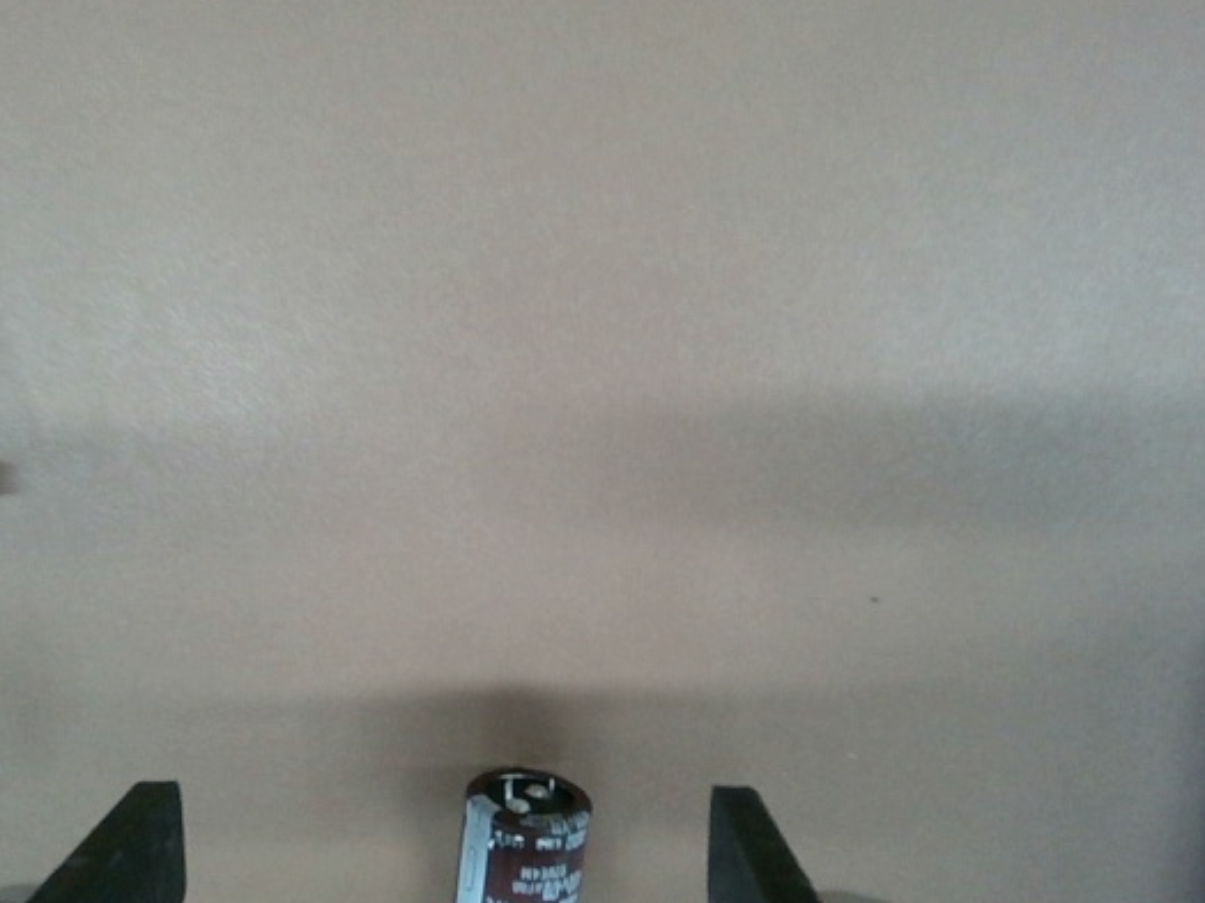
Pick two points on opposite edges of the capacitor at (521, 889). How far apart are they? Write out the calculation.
Actual size ≈ 2.8 cm
Endpoints: (458, 883), (577, 895)
Size in the image = √((577 - 458)² + (895 - 883)²) = 120 px
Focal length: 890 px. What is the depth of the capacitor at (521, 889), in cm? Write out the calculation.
Distance from the camera = focal length × actual size / size in the image = 890 × 2.8 / 120 = 20.8 cm
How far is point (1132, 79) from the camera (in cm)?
20.1
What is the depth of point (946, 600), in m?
0.22
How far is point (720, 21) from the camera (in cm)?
20.6
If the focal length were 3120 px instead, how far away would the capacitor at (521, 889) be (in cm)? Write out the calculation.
Distance from the camera = focal length × actual size / size in the image = 3120 × 2.8 / 120 = 72.8 cm
